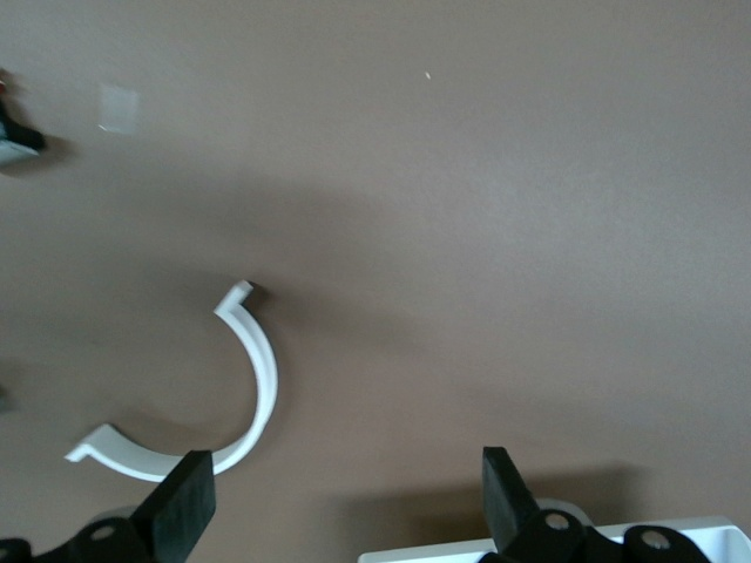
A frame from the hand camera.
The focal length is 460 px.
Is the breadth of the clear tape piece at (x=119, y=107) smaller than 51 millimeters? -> Yes
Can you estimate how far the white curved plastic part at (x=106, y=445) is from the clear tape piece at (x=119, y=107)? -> Around 255 millimeters
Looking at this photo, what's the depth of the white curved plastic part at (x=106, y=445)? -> Around 353 millimeters
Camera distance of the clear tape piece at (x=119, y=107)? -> Around 316 millimeters
